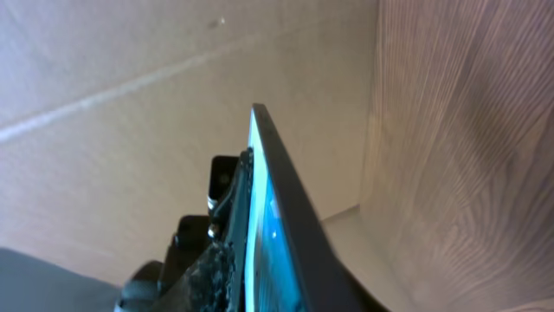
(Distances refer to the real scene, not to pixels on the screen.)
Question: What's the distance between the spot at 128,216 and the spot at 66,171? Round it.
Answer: 16 centimetres.

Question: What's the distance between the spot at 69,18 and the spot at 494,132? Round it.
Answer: 47 centimetres.

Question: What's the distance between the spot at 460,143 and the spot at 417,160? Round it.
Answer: 12 centimetres.

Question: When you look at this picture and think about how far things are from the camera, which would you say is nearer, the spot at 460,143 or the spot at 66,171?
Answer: The spot at 460,143.

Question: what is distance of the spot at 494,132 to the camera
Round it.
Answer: 30 centimetres.

